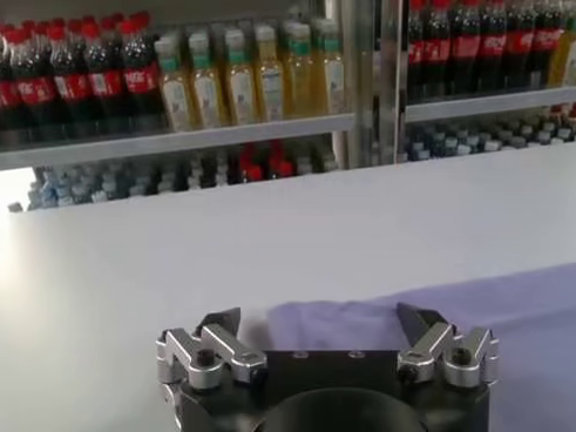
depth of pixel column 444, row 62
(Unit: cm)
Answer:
91
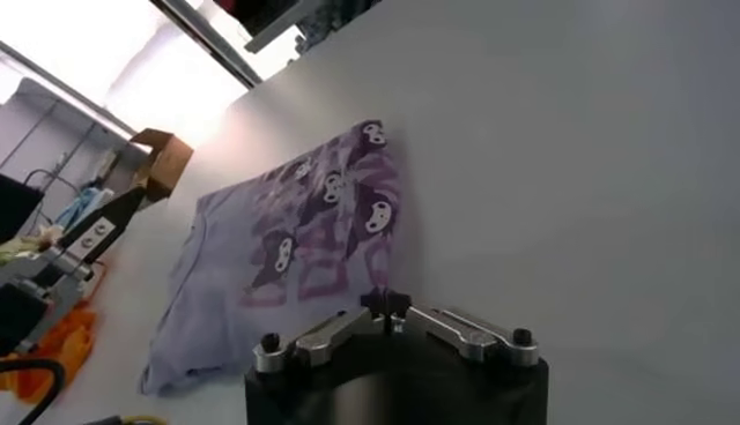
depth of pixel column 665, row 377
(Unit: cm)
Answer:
14
